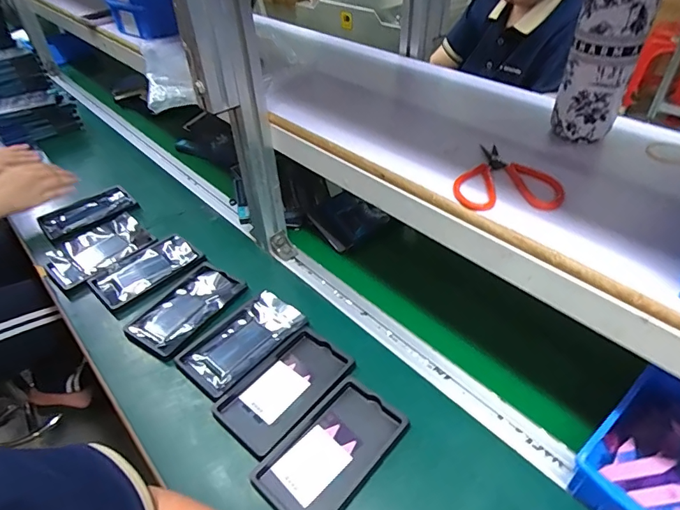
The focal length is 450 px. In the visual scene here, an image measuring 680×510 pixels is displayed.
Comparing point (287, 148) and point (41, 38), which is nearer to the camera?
point (287, 148)

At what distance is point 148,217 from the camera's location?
818 mm

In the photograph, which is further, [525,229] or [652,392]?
[652,392]

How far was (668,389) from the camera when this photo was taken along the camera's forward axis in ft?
1.690

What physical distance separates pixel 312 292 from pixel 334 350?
5.30 inches

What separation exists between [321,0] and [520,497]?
4.787 ft

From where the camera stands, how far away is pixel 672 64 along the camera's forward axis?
7.435 feet

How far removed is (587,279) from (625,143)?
0.238 m

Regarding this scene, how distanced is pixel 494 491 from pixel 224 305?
401mm

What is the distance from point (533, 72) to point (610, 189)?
0.592 metres

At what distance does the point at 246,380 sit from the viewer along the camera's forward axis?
0.552 meters

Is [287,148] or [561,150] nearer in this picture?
[561,150]

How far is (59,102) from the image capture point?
1.005 metres

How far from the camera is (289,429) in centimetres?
49.9

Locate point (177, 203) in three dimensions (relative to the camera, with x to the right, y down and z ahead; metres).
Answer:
(-0.316, -0.101, 0.869)

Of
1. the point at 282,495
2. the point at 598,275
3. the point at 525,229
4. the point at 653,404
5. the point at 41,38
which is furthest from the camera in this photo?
the point at 41,38

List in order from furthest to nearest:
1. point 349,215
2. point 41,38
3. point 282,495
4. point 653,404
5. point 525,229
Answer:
point 41,38
point 349,215
point 653,404
point 282,495
point 525,229

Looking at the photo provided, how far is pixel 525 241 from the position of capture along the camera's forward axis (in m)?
0.401

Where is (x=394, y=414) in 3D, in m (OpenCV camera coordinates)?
(0.061, 0.179, 0.504)

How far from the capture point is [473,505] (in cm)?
44.5

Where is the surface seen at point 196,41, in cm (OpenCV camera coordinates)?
(-15.3, -22.8, 47.9)

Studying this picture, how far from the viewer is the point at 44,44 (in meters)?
1.463

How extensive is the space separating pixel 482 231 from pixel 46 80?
3.731 ft
